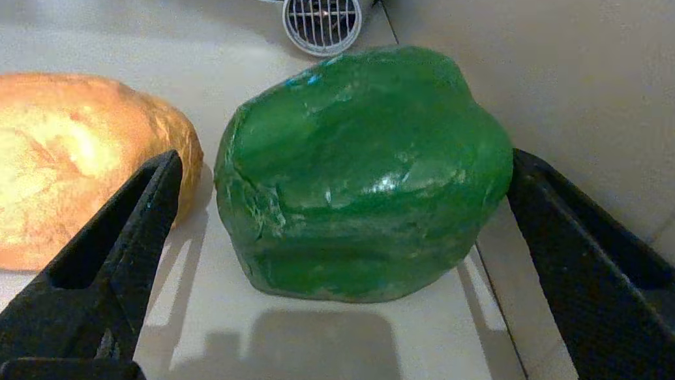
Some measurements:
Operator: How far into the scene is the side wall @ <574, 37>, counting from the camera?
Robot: 4.9 inches.
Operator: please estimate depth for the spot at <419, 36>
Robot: 10.1 inches.
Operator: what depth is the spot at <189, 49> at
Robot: 10.5 inches.
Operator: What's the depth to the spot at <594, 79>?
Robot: 4.6 inches.
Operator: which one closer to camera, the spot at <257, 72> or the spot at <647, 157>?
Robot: The spot at <647, 157>.
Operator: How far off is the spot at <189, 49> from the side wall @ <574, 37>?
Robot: 8.8 inches.
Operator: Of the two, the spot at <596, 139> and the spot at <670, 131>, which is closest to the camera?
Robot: The spot at <670, 131>.
